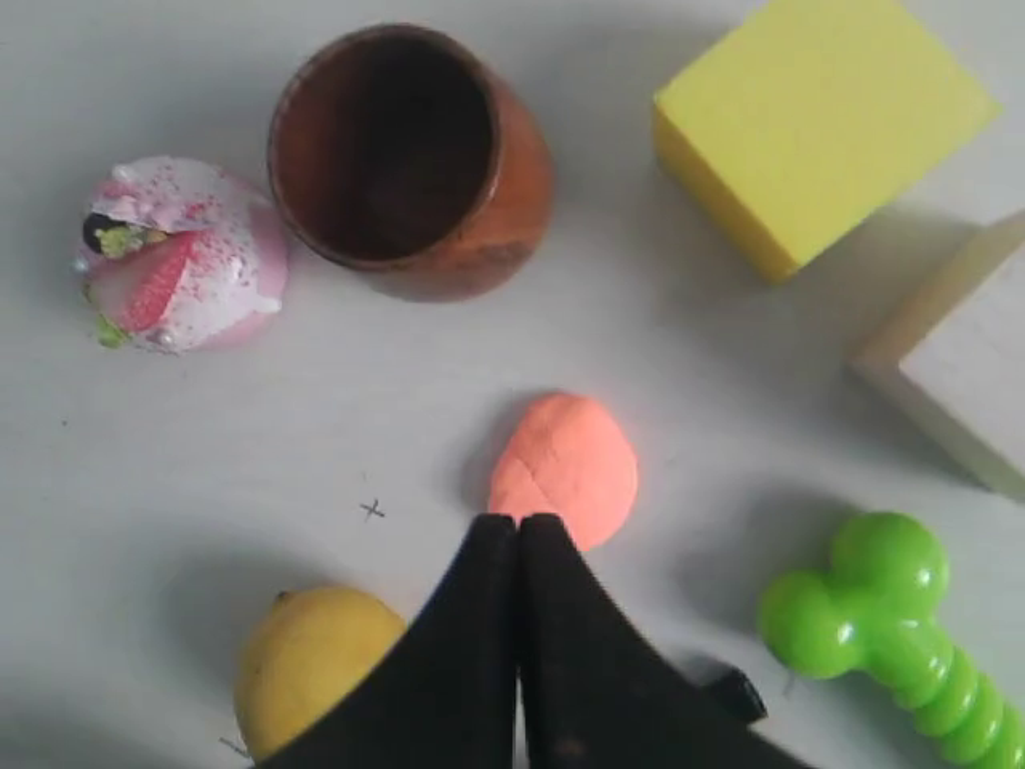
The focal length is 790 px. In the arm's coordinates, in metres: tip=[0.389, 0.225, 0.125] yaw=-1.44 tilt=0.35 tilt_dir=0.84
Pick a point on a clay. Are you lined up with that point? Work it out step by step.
Clay: at (564, 468)
Spot straight below the gripper: (609, 413)
Error right in the picture ≈ -0.014 m
Error up in the picture ≈ -0.018 m
Picture right, in the arm's axes = (cos(yaw), sin(yaw)) = (cos(-1.44), sin(-1.44)) = (0.130, -0.991)
Picture up, in the arm's axes = (-sin(yaw), cos(yaw)) = (0.991, 0.130)
Move = error right * picture right + error up * picture up = -0.014 * (0.130, -0.991) + (-0.018) * (0.991, 0.130) = (-0.020, 0.012) m
Goal = tip + move = (0.389, 0.225) + (-0.020, 0.012) = (0.369, 0.237) m
Length of the move = sqrt((-0.020)^2 + 0.012^2) = 0.023 m
Lined up (within 0.02 m)? 0.023 >= 0.02, so no
